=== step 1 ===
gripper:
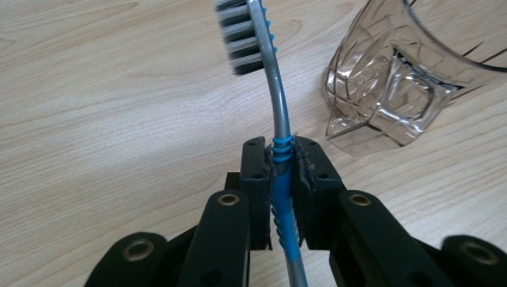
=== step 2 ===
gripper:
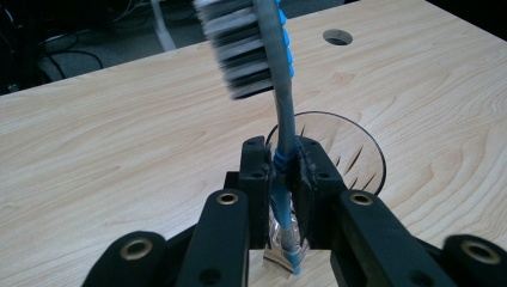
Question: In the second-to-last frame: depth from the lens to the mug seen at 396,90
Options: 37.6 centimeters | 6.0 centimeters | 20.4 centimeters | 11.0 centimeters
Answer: 11.0 centimeters

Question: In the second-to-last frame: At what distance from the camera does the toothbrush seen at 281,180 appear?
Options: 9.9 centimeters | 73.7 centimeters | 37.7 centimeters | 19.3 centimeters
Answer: 9.9 centimeters

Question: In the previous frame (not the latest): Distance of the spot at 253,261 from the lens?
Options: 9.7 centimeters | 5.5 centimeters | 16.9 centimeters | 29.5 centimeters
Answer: 16.9 centimeters

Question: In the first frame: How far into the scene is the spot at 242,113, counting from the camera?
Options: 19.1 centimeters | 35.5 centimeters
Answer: 19.1 centimeters

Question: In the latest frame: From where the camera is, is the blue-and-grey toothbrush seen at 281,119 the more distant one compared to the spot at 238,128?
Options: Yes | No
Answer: No

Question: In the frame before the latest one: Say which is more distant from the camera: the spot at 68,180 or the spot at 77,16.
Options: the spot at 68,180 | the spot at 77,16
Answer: the spot at 77,16

